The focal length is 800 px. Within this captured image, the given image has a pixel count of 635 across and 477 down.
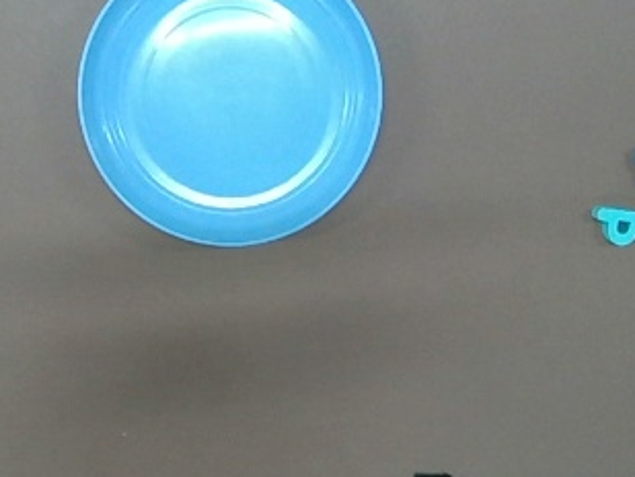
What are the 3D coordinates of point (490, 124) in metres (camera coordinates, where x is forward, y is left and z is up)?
(0.560, -0.117, 0.079)

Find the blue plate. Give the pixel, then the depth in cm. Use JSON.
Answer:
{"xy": [229, 93], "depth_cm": 52.6}

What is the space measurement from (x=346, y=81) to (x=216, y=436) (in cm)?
27.1

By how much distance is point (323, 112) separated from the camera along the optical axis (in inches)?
21.07

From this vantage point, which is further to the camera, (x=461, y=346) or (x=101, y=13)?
(x=461, y=346)

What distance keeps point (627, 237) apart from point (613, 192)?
0.033m

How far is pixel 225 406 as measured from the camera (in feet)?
1.902

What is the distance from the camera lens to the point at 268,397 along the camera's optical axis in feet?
1.911

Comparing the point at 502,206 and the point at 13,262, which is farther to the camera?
the point at 502,206

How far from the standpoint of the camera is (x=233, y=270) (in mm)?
559

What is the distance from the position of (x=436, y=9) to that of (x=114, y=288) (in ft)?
0.961

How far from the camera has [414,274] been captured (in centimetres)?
57.6

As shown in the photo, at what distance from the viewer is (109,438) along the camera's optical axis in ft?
1.886

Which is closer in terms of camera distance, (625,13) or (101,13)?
(101,13)

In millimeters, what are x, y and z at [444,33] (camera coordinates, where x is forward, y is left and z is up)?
(543, -85, 138)

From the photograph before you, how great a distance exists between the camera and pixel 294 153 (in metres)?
0.539

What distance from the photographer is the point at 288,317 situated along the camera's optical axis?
572mm

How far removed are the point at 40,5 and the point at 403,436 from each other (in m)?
0.399
